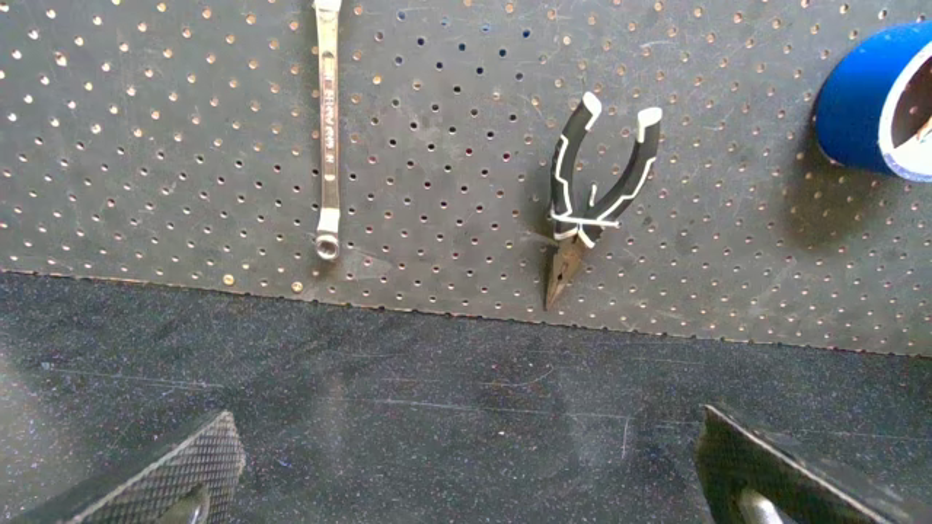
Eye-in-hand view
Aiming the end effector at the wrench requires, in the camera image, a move up.
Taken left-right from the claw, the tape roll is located 9.2 inches to the right.
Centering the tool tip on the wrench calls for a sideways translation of 3.9 inches to the left.
